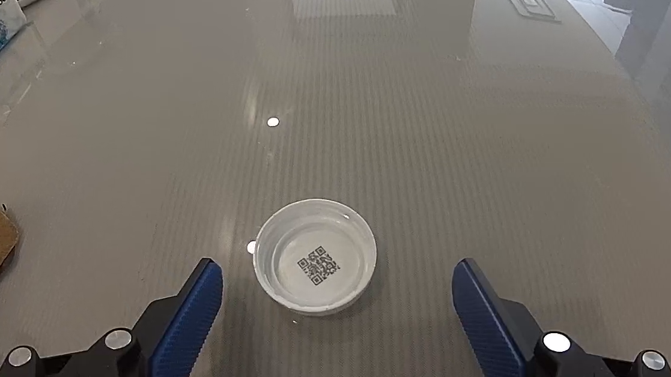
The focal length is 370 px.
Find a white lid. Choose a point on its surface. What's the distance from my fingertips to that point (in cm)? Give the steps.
Where the fingertips would meet: at (340, 279), depth: about 12.9 cm
White lid: at (315, 252), depth: about 12.6 cm
Forward = object depth - fingertip depth = 12.6 - 12.9 = -0.3 cm
Right of the fingertips: about -0.9 cm
Down from the fingertips: about -1.1 cm
Total distance = sqrt(forward^2 + right^2 + down^2) = sqrt((-0.3)^2 + (-0.9)^2 + (-1.1)^2) = 1.5 cm
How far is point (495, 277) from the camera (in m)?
0.119
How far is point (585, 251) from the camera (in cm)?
12.0
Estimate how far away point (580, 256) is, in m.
0.119
